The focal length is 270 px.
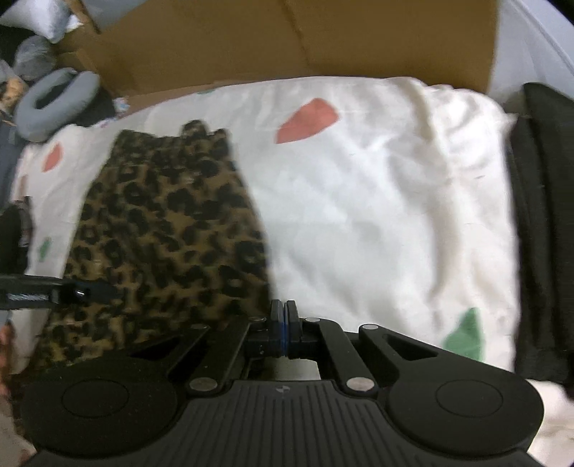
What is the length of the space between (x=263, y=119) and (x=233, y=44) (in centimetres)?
17.1

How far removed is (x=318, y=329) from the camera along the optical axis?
0.093 meters

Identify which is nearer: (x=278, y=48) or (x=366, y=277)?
(x=366, y=277)

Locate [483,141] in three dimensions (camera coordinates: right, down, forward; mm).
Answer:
(161, -84, 163)

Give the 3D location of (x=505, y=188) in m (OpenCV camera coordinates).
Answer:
(0.161, -0.041, 0.144)

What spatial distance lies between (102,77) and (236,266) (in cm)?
70.8

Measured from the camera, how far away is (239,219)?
18.8cm

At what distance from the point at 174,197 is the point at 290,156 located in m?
0.105

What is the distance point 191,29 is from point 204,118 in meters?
0.182

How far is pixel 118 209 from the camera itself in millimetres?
206

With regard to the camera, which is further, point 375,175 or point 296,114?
point 296,114

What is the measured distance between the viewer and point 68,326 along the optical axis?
196mm

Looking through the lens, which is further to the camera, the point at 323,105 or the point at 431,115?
the point at 323,105

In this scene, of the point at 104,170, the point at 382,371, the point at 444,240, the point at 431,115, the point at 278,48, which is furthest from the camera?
the point at 278,48

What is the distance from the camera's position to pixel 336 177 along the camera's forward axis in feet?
0.657

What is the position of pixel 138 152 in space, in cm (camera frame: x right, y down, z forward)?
(-14.3, -8.8, 21.9)

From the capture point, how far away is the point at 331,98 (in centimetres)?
25.1

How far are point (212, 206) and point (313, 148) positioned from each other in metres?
0.101

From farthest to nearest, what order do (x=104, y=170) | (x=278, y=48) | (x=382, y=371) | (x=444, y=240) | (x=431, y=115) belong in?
(x=278, y=48) > (x=104, y=170) > (x=431, y=115) > (x=444, y=240) > (x=382, y=371)

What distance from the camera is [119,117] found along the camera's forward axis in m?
0.480

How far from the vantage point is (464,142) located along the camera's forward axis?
16.8 centimetres

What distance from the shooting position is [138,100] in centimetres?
50.0

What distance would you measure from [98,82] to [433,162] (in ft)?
2.370
